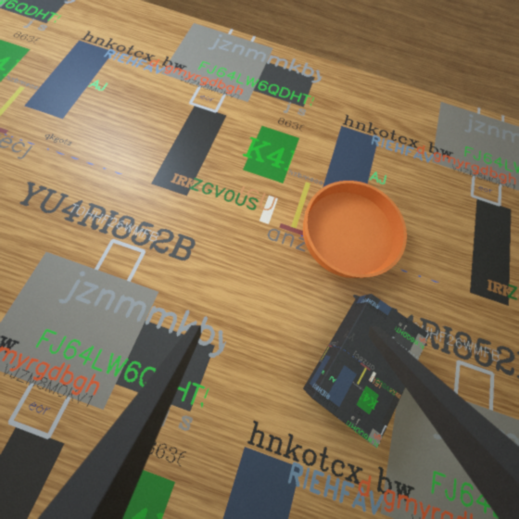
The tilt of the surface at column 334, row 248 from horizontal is 0°.
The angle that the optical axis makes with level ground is 74°.
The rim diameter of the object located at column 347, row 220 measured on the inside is 9.5 centimeters.
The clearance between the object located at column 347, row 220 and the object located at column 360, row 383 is 1.6 centimeters.
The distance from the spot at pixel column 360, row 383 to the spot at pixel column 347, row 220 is 14.9 centimeters.
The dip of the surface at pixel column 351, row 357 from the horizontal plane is 0°.
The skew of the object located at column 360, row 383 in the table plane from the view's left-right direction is 54°.
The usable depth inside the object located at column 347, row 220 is 1.4 centimeters.
